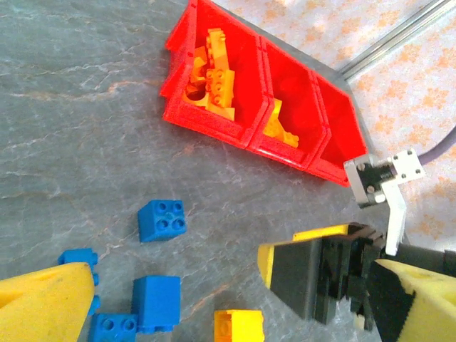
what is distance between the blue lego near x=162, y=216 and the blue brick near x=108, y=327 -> About 9.5 cm
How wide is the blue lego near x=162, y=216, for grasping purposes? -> About 4.7 cm
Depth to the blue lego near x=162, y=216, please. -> About 25.7 cm
